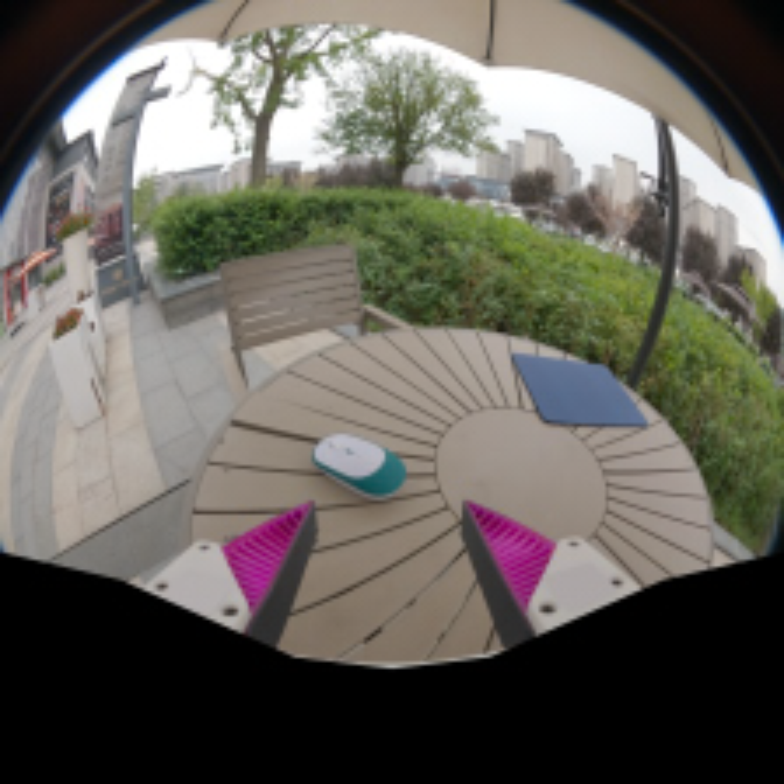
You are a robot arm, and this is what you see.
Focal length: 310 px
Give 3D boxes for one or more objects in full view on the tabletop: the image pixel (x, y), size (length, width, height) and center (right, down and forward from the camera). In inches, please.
- white and teal mouse: [369, 470]; [3.8, 1.9, 1.3]; [-1.4, 3.1, 12.2] in

